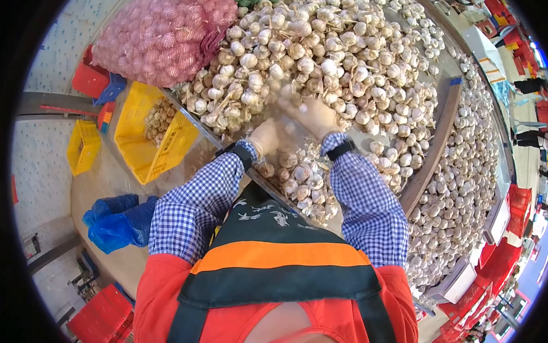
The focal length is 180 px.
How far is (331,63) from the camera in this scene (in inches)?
16.38

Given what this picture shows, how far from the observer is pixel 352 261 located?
21.9 centimetres

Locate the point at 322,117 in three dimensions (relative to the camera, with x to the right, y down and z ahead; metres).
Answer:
(0.114, -0.127, 0.404)

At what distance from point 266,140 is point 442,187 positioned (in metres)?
0.683

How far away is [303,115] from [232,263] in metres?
0.362

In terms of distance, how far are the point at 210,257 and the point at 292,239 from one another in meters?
0.120

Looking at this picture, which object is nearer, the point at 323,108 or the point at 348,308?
the point at 348,308

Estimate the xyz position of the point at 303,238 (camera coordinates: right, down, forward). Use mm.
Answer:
(43, 102, 260)

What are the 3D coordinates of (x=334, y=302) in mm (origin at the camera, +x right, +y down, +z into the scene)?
(67, 153, 163)

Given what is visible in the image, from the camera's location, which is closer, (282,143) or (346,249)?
(346,249)

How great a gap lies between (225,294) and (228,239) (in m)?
0.088

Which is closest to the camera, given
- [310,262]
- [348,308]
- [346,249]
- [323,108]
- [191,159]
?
[348,308]

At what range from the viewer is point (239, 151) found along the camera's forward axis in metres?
0.396

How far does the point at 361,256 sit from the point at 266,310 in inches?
6.39

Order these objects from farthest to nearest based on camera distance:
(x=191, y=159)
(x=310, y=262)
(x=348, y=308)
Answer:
(x=191, y=159) → (x=310, y=262) → (x=348, y=308)

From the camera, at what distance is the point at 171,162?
1035 millimetres

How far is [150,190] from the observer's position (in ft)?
7.050

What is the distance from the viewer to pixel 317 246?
0.241 metres

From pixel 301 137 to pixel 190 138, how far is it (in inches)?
30.81

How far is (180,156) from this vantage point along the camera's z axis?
1115 mm

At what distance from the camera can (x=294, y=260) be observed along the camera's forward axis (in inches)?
8.41

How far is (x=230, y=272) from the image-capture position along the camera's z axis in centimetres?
19.0

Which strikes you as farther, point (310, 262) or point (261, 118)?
point (261, 118)
